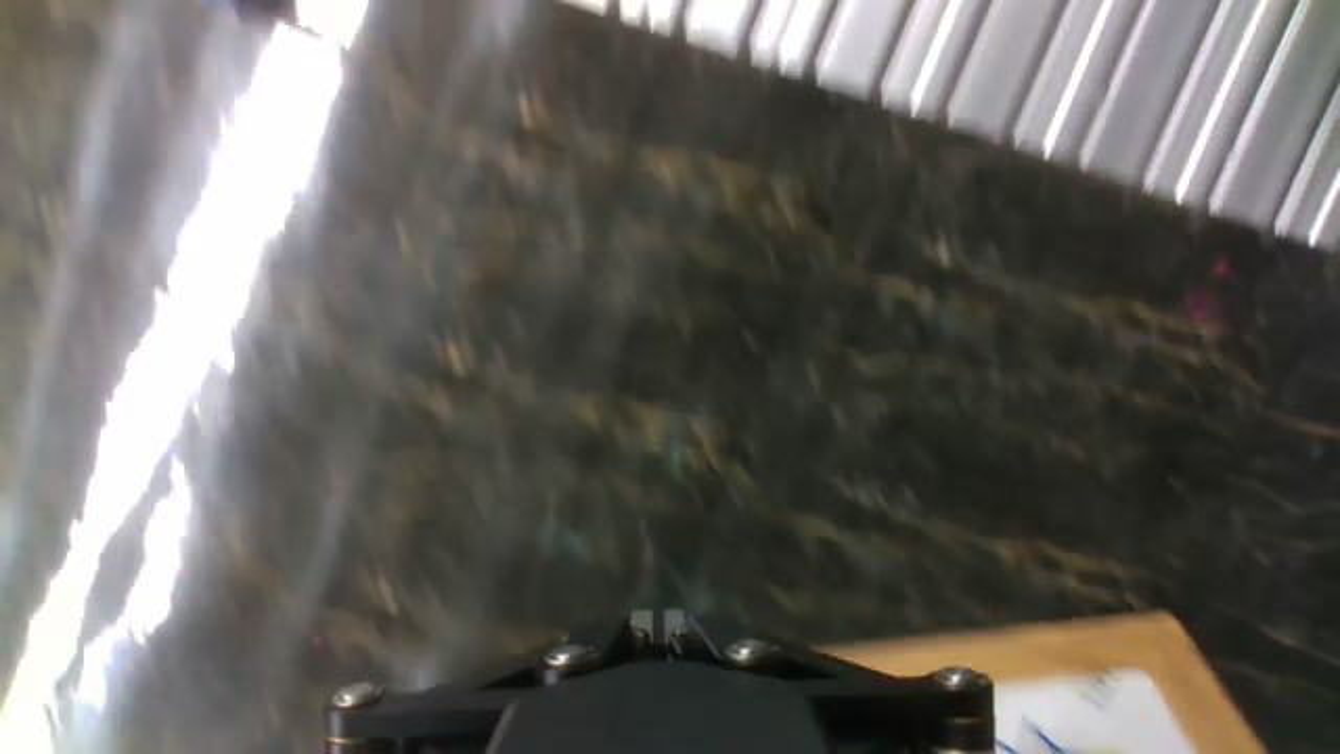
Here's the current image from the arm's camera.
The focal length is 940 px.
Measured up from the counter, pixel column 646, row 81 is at 0.000 meters.
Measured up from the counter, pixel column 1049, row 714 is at 0.049 meters.
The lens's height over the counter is 0.559 meters.
